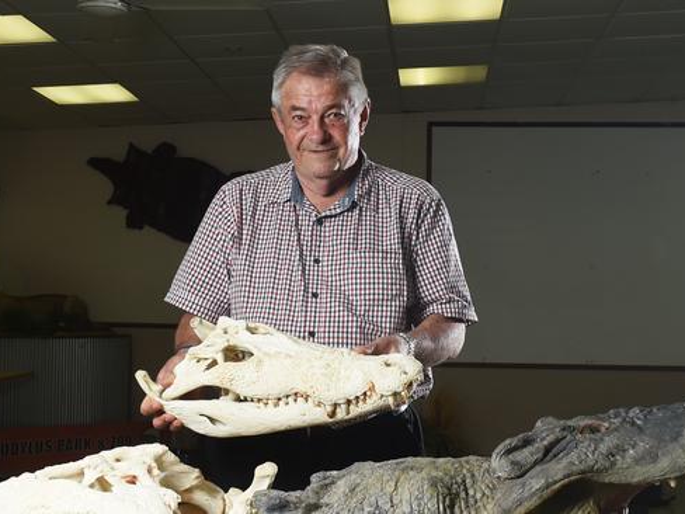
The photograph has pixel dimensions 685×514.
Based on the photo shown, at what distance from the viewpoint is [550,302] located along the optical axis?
25.2 feet

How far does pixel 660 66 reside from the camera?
661 cm

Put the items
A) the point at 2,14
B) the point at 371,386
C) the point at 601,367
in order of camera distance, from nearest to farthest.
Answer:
the point at 371,386 < the point at 2,14 < the point at 601,367

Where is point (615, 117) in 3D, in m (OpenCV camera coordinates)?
(2.26, -1.16, 7.65)

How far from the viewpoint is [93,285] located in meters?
8.20

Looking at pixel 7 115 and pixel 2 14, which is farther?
pixel 7 115

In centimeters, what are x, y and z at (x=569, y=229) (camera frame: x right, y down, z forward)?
(189, -23, 771)

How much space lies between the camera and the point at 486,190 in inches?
306

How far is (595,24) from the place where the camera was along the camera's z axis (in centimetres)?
560

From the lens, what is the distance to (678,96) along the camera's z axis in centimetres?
749

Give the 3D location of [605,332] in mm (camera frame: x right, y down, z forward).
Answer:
(2169, 619, 7618)

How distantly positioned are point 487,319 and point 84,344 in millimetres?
3214

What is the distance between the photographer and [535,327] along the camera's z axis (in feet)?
25.1

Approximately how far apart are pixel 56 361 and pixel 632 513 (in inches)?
189

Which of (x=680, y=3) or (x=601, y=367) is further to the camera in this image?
(x=601, y=367)

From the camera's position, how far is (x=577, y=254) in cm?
770

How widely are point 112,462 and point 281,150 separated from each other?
686cm

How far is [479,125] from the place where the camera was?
7762 millimetres

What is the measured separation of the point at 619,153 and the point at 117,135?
4.31 meters

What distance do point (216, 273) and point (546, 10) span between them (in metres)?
3.88

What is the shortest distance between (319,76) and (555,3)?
148 inches

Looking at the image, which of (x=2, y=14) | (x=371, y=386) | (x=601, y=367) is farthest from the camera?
(x=601, y=367)

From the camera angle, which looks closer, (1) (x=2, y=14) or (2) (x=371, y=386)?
(2) (x=371, y=386)
